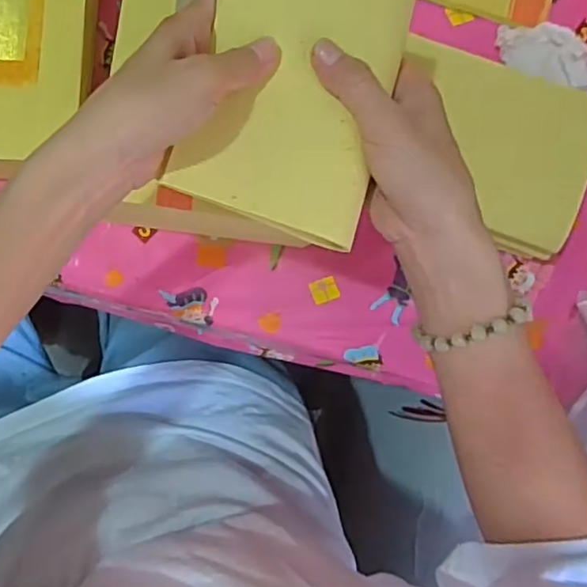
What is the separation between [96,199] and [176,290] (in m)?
0.181

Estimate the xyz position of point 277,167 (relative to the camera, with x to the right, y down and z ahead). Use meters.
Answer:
(-0.009, -0.066, 0.309)

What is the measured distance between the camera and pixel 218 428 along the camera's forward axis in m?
0.564

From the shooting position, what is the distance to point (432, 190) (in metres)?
0.309

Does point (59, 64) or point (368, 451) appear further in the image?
point (368, 451)

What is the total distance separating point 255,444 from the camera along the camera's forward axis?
0.566 m

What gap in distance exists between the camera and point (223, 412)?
0.571 m

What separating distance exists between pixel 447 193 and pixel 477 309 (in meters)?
0.065

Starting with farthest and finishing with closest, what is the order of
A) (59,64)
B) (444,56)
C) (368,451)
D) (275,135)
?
(368,451)
(444,56)
(59,64)
(275,135)

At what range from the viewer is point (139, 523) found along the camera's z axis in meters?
0.461

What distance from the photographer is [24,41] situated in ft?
1.236

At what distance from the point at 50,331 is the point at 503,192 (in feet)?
3.023

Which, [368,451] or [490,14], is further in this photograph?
[368,451]

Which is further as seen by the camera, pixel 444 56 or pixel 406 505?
pixel 406 505

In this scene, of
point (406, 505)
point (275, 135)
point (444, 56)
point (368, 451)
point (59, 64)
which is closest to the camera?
point (275, 135)

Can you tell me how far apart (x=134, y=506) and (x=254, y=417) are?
5.83 inches

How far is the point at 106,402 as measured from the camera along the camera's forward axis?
0.566 m

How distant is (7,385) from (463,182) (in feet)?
1.634

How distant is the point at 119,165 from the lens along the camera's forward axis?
0.266 m

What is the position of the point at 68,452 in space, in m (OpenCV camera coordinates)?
(-0.203, 0.142, 0.540)

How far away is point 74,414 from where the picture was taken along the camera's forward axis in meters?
0.562

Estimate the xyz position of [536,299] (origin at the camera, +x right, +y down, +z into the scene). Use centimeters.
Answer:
(18.2, 0.0, 50.3)

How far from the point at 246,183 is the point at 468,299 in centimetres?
13.0
